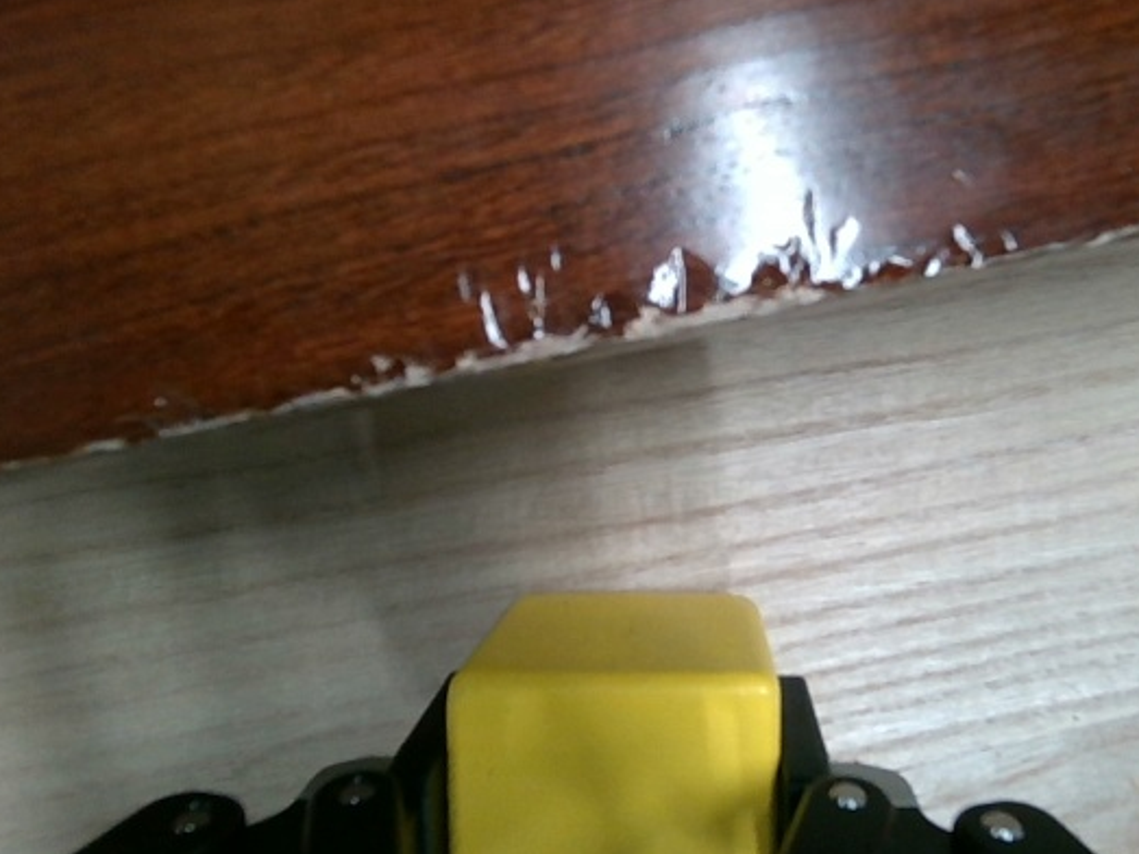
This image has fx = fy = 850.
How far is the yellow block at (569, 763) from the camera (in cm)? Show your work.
Physical size ≈ 4.6 cm
Opposite edges: (451, 763), (776, 763)
Size in the image = 776 − 451 = 325 px
Depth = focal length × physical size ÷ size in the image = 850 × 4.6 ÷ 325 = 12.0 cm
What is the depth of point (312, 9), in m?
0.088
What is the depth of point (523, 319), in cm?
8.8
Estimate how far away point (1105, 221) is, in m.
0.095
